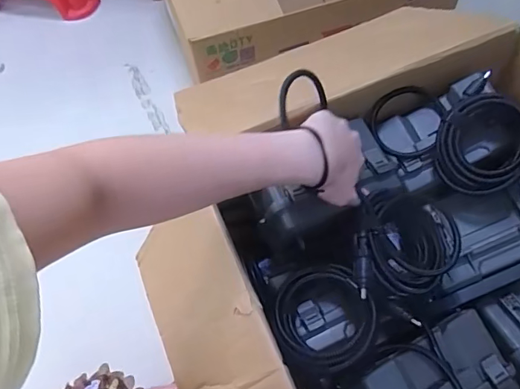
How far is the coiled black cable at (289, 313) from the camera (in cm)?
50.4
